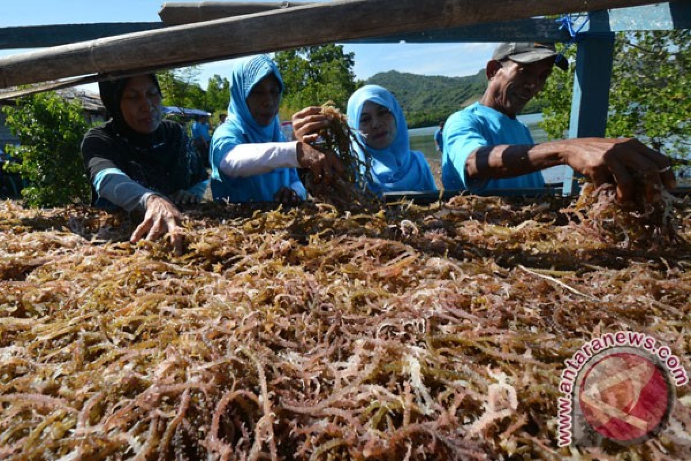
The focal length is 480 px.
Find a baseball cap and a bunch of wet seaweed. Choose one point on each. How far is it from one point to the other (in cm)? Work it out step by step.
Baseball cap: at (528, 52), depth: about 165.8 cm
Bunch of wet seaweed: at (351, 165), depth: about 139.6 cm
Gap across the image: about 75.5 cm
Depth gap = 165.8 - 139.6 = 26.2 cm
Straight-line distance = sqrt(gap across the image^2 + depth gap^2) = sqrt(75.5^2 + 26.2^2) = 79.9 cm
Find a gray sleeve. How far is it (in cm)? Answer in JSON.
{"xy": [121, 190], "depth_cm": 132.9}
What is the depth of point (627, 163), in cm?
98.5
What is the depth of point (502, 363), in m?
0.72
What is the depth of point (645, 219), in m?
1.01
